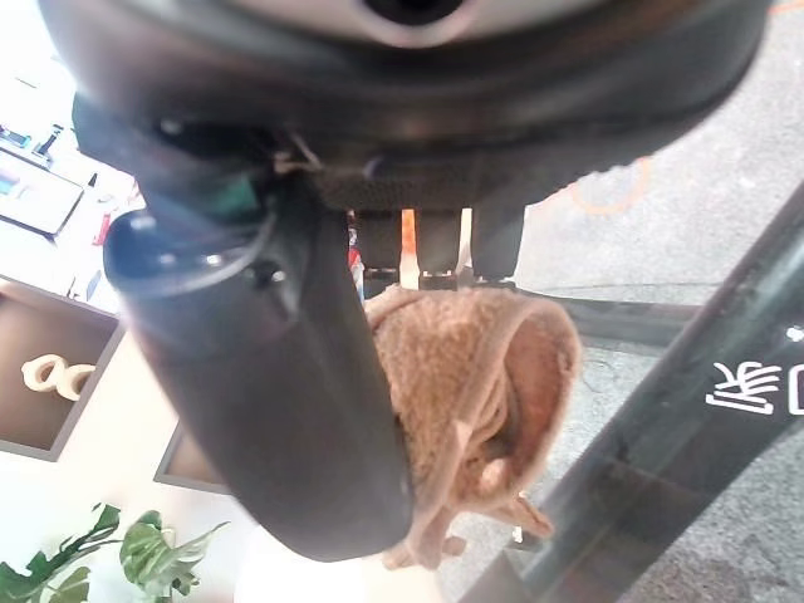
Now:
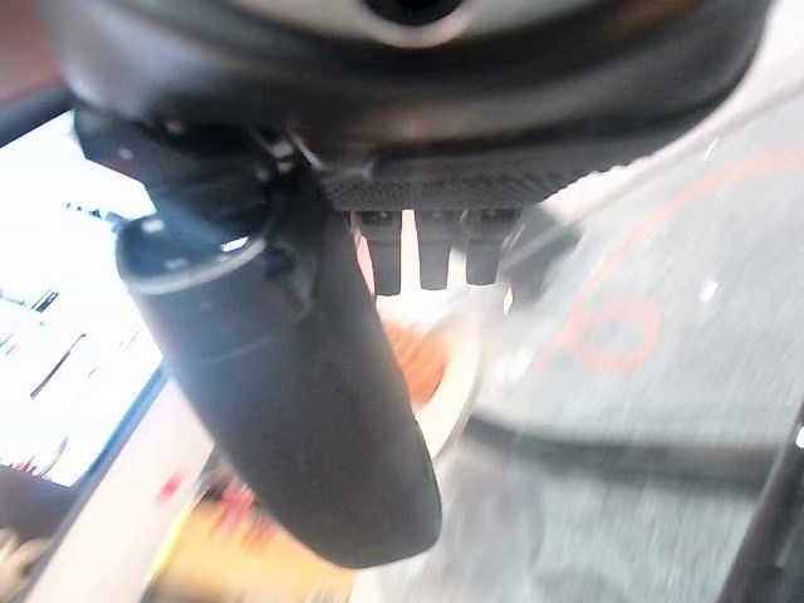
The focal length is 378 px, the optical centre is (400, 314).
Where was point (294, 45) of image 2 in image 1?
on the gripper
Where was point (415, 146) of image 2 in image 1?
on the gripper
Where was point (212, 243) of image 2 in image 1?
moved
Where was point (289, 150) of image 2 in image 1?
on the gripper
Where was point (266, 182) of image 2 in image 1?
on the gripper
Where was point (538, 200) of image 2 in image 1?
on the gripper
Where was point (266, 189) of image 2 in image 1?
on the gripper
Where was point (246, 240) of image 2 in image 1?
moved
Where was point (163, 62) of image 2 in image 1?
on the gripper
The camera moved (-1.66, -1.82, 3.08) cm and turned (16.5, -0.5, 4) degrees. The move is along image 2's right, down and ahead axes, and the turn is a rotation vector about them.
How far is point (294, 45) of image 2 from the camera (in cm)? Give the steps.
Match in image 1: it moves with the camera, so can't triangulate
Estimated depth ≈ 4.2 cm
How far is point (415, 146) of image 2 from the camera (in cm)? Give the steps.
Match in image 1: it moves with the camera, so can't triangulate
Estimated depth ≈ 5.2 cm
